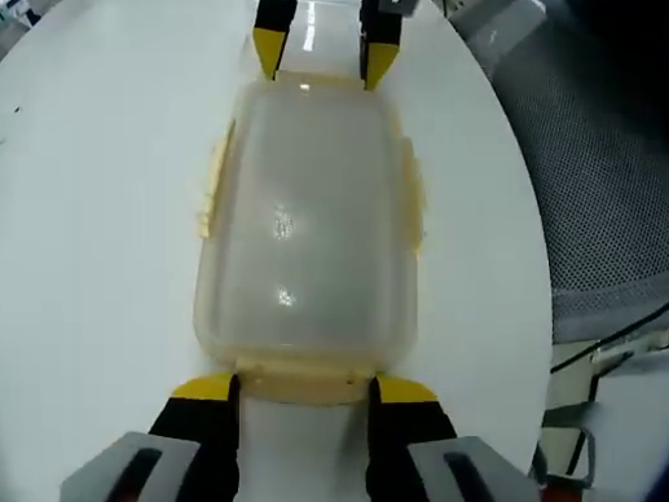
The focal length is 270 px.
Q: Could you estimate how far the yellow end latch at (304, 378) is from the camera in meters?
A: Around 0.112 m
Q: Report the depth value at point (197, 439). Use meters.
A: Around 0.058 m
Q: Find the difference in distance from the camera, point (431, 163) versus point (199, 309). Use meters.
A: Around 0.050 m
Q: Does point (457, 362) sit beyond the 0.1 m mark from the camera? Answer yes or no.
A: Yes
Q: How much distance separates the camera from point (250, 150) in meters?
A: Around 0.141 m
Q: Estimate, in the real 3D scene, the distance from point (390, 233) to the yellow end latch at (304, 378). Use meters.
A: Around 0.084 m
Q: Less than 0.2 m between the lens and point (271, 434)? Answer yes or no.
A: Yes
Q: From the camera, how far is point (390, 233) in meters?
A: Around 0.143 m
